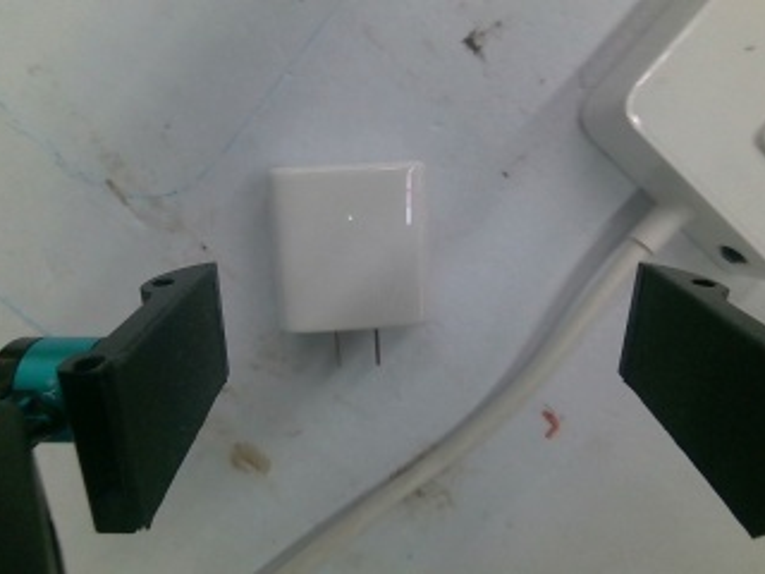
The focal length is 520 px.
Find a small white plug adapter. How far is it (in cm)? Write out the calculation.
Location: (350, 247)
Edges: (347, 165), (355, 327)
Apparent size = √((355 − 347)² + (327 − 165)²) = 162 px
Physical size ≈ 4.7 cm
Distance = focal length × physical size / apparent size = 520 × 4.7 / 162 = 15.1 cm
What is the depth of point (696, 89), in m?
0.141
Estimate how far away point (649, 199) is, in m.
0.174
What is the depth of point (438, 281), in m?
0.179
